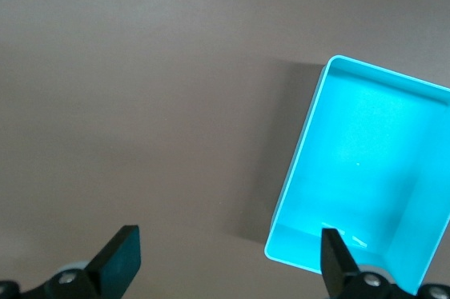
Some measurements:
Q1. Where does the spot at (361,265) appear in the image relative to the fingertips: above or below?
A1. below

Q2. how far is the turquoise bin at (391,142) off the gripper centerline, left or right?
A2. right 9.9 inches

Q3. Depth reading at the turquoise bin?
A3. 20.8 inches

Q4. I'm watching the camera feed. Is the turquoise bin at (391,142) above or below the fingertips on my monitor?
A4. above

